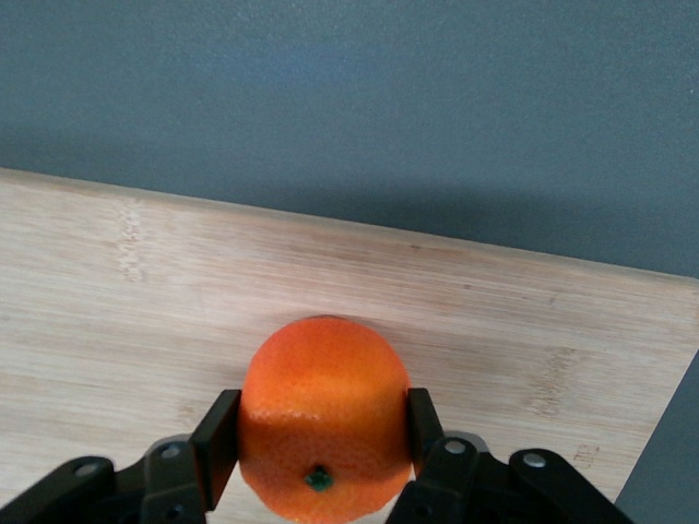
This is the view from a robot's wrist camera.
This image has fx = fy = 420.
Input: Compared with point (16, 188), is point (445, 474) closer to the camera? Return a boolean.
Output: True
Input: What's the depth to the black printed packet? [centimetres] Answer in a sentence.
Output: There isn't a black printed packet in this view.
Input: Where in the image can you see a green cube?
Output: I can't answer that: there isn't a green cube in the photo.
Input: What is the distance between the orange seen at (322, 415) and point (320, 455), measured point to point? [centimetres] Answer in a sentence.
Output: The estimated distance from point (320, 455) to the orange seen at (322, 415) is 1.3 centimeters.
